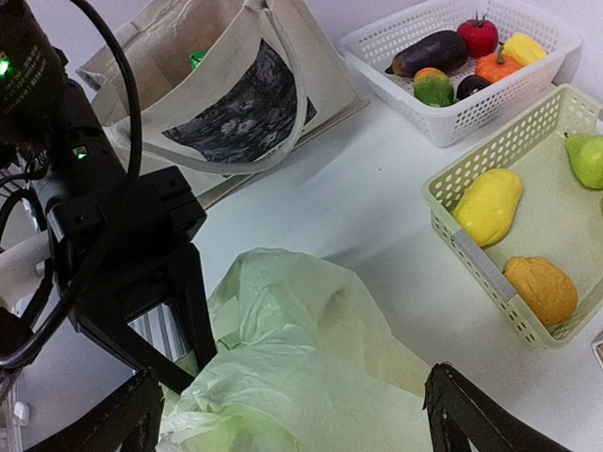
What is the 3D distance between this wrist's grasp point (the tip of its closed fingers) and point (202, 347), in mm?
72

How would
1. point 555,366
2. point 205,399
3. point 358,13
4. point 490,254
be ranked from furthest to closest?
point 358,13 → point 490,254 → point 555,366 → point 205,399

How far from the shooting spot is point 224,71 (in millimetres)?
285

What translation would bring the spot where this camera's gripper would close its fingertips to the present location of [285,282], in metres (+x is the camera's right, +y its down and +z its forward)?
(-0.004, -0.021, 0.083)

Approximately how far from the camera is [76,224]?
10.1cm

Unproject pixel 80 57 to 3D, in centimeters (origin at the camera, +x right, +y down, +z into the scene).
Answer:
(-38.7, -30.5, 44.2)

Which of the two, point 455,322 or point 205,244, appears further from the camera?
point 205,244

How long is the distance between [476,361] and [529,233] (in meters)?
0.163

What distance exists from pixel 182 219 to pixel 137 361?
0.067 metres

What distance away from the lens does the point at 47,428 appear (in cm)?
39.7

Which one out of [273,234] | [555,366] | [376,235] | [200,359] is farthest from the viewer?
[273,234]

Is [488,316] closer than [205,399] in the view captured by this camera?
No

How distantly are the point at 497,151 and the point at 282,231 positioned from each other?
0.990ft

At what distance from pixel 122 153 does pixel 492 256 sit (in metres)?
0.447

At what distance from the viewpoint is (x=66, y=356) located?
0.467m

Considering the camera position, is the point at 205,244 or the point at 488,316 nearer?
the point at 488,316

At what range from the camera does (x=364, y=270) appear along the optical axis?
0.375 meters

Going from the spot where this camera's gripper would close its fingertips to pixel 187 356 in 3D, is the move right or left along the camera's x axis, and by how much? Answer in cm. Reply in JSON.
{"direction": "left", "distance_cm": 5.3}

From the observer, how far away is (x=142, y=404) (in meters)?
0.081

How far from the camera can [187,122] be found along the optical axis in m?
0.315

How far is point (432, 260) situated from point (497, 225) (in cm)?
8.7

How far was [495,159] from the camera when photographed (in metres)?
0.336

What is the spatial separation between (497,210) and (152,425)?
342mm

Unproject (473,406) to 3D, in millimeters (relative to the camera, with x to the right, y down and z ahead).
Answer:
(46, 47, 66)

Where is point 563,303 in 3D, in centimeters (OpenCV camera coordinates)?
(25.2, 7.2, 22.5)

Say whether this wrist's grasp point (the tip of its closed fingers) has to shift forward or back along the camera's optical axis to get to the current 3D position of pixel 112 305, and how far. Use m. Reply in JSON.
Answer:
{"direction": "forward", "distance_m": 0.028}

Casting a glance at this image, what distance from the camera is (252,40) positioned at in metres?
0.290
